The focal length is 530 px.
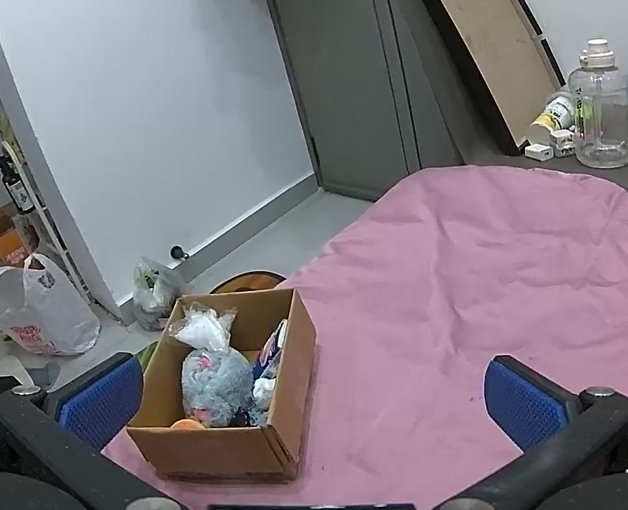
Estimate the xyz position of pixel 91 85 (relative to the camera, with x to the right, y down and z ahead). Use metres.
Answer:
(-0.629, -0.472, 1.358)

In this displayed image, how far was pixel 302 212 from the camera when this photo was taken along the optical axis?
196.0 centimetres

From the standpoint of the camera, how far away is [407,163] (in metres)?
1.70

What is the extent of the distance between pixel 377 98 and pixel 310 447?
1.33 metres

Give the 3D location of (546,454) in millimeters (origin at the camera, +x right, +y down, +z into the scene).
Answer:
(34, 30, 70)

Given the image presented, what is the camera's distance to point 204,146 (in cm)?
167.9

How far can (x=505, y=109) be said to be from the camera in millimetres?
978

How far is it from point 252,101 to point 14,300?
1.01 m

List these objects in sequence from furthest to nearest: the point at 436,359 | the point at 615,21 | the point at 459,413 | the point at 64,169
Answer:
the point at 64,169, the point at 615,21, the point at 436,359, the point at 459,413

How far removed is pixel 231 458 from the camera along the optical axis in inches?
18.76

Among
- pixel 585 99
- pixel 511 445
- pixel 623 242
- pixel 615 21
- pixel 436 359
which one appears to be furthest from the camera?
pixel 615 21

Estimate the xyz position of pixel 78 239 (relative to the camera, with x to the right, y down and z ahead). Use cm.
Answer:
(-71.5, -4.0, 151.0)

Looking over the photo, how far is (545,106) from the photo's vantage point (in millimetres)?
1025

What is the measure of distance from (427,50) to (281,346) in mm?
670

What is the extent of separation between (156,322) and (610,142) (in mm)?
1269

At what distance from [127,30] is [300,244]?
2.896ft

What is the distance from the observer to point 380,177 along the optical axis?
182.7 centimetres

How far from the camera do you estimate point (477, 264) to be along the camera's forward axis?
0.69 meters

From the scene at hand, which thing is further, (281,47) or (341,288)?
(281,47)

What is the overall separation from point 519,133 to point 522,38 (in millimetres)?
286

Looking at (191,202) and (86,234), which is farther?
(191,202)

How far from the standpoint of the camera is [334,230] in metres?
1.80

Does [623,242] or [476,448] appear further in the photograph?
[623,242]
